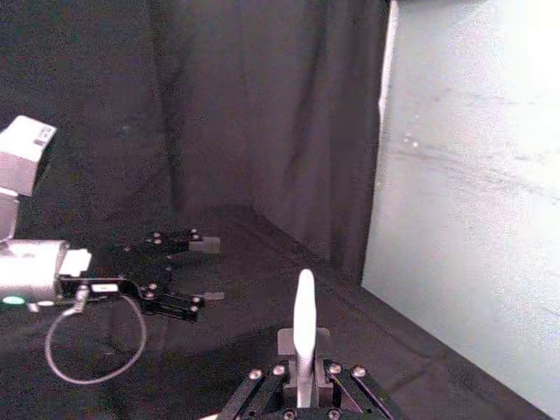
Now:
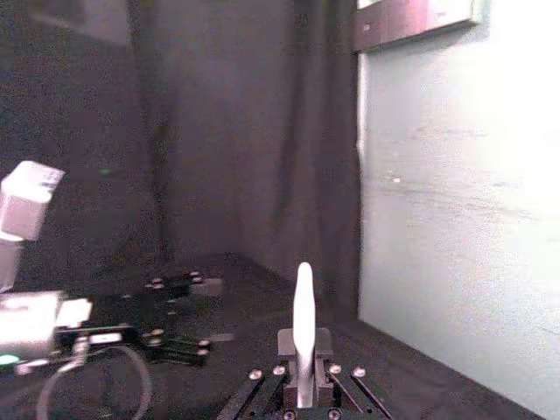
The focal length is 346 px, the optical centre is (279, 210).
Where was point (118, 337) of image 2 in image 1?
[116, 288]
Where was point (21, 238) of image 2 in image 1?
[18, 193]
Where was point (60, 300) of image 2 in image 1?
[64, 249]
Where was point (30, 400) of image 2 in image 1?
[44, 333]
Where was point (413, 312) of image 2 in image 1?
[416, 279]
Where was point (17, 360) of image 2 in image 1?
[23, 301]
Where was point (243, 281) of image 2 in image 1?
[249, 236]
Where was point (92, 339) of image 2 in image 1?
[92, 288]
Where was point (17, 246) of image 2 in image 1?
[16, 200]
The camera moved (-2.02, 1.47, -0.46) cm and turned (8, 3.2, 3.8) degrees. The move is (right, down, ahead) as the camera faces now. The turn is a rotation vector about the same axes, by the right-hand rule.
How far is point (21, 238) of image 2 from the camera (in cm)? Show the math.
In image 1: (18, 193)
Lens distortion: small
Without the rotation = (18, 193) rotated by (-8, -3.2, -3.8) degrees = (-15, 261)
Disparity in x = -15 - 21 = -36 px
Pixels from centre = -15 - 279 = -294 px
Depth = (focal length * move right - pixels from centre * move ahead) / disparity = (346 * (-2.02) - (-294) * (-0.46)) / (-36) = (-698.92 - 135.24) / (-36) = -834.16 / (-36) = 23.2 cm
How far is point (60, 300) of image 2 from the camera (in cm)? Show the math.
In image 1: (64, 249)
Lens distortion: small
Without the rotation = (64, 249) rotated by (-8, -3.2, -3.8) degrees = (34, 318)
Disparity in x = 34 - 60 = -26 px
Pixels from centre = 34 - 279 = -245 px
Depth = (focal length * move right - pixels from centre * move ahead) / disparity = (346 * (-2.02) - (-245) * (-0.46)) / (-26) = (-698.92 - 112.7) / (-26) = -811.62 / (-26) = 31.2 cm
